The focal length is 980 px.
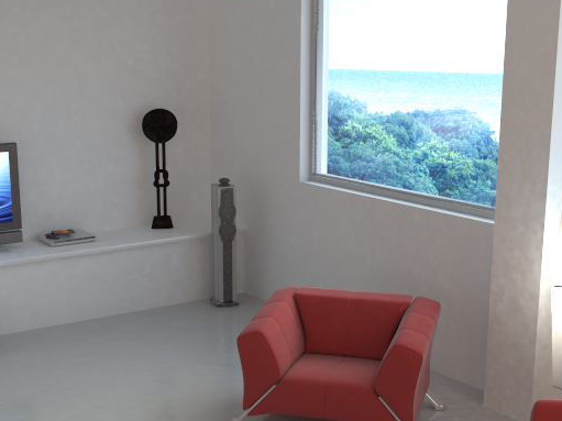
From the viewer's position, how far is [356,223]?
790 centimetres

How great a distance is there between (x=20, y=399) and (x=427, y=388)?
2.80m

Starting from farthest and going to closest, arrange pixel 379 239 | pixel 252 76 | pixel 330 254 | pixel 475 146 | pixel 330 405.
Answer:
pixel 252 76
pixel 330 254
pixel 379 239
pixel 475 146
pixel 330 405

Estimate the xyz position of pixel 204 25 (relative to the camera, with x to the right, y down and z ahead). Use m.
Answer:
(-0.74, -1.76, 9.42)

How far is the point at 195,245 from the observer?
9037 mm

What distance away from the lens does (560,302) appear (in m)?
5.71

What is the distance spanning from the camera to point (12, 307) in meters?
8.09

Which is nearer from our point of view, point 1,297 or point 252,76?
point 1,297

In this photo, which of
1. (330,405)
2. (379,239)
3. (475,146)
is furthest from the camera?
(379,239)

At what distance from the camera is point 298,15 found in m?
8.26

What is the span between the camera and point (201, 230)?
9.15m

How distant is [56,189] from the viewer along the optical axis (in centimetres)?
879

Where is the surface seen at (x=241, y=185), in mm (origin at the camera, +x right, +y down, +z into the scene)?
(-378, -237, 9270)

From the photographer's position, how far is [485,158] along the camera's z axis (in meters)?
6.89

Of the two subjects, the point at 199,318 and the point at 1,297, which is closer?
the point at 1,297

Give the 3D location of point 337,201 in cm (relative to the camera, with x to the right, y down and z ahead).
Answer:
(45, -7, 808)

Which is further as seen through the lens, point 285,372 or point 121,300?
point 121,300

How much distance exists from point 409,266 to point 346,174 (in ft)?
3.60

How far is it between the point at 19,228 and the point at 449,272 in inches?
147

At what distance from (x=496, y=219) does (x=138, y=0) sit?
13.8ft

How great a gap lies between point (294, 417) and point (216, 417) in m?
0.52

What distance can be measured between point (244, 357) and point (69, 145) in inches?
140

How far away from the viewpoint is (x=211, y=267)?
30.1 feet
